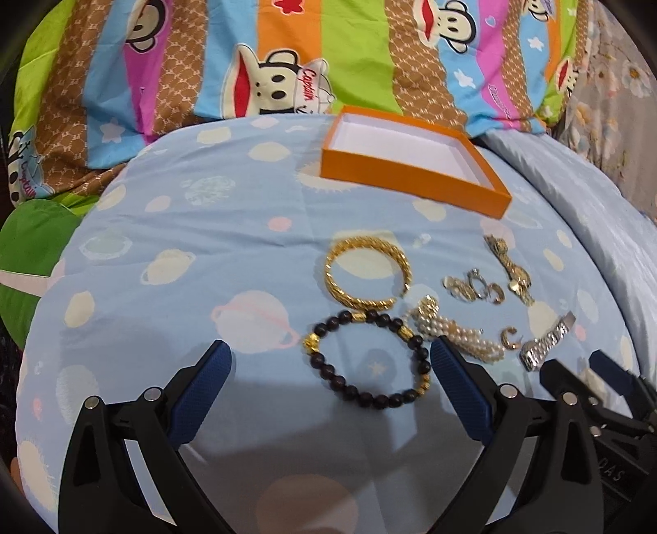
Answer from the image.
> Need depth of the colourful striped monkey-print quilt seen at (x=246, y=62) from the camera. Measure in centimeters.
32.9 cm
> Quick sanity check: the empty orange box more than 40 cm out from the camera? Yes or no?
No
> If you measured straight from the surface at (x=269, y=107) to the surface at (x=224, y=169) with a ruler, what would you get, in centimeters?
23.5 cm
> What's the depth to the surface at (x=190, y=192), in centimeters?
21.3 cm
